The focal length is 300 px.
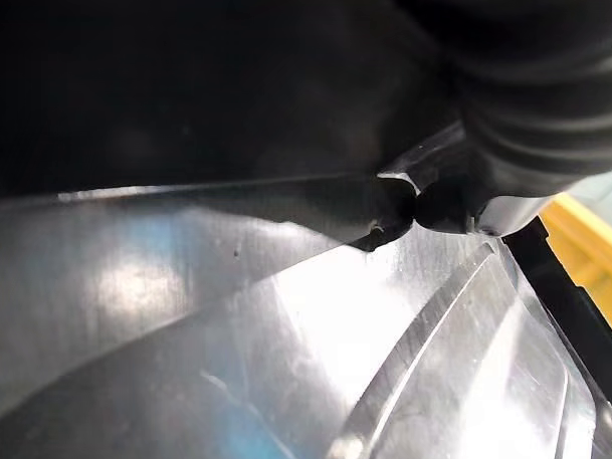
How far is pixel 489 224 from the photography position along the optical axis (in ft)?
0.253

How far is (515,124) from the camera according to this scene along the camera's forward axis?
0.043 m

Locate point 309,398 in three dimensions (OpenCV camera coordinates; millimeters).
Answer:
(1, 41, 71)

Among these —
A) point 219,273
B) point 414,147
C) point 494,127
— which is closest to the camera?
point 494,127

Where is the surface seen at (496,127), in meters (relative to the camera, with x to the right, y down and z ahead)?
(0.028, -0.015, 0.045)

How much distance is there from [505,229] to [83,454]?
0.098m

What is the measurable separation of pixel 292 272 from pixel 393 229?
1.65 inches

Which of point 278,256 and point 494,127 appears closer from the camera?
point 494,127

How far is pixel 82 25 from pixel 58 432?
2.23 inches

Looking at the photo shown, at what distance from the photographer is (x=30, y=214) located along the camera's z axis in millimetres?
54

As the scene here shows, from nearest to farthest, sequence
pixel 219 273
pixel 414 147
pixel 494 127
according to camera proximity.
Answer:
pixel 494 127
pixel 219 273
pixel 414 147

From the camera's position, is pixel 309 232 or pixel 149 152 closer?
pixel 149 152

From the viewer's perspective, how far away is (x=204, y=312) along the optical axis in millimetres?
65

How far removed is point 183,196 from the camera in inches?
2.75

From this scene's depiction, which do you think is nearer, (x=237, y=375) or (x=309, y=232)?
(x=237, y=375)

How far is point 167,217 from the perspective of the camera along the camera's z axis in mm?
66

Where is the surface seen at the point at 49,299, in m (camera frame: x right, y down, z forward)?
(-0.043, 0.012, 0.051)

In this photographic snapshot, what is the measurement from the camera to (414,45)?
1.92 inches

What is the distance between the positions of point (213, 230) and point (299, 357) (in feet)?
0.122

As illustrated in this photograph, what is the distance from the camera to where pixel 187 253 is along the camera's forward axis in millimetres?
66

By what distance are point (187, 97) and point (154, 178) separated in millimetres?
23

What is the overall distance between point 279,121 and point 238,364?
52 mm

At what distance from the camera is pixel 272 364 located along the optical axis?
0.069 m
